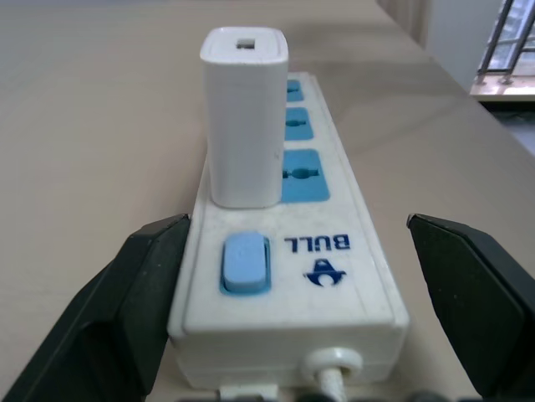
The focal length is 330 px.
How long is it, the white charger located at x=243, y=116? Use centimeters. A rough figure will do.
approx. 6 cm

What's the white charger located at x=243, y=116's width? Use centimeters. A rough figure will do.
approx. 2 cm

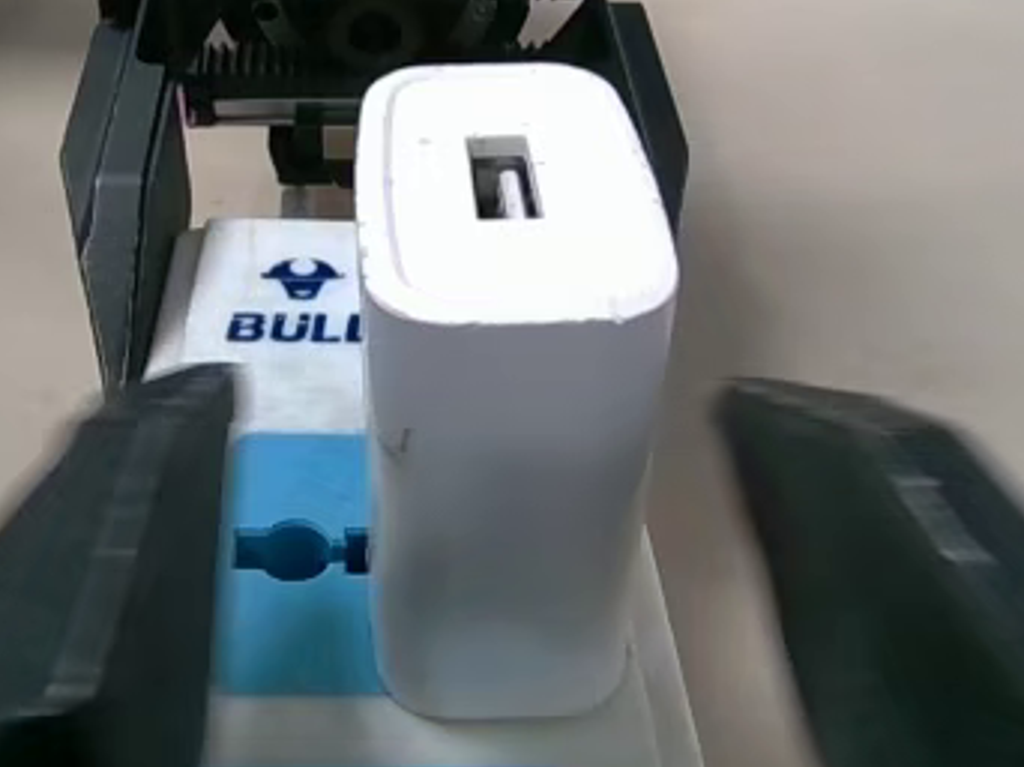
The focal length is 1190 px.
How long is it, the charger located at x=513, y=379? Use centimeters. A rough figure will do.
approx. 6 cm

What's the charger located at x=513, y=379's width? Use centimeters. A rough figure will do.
approx. 2 cm

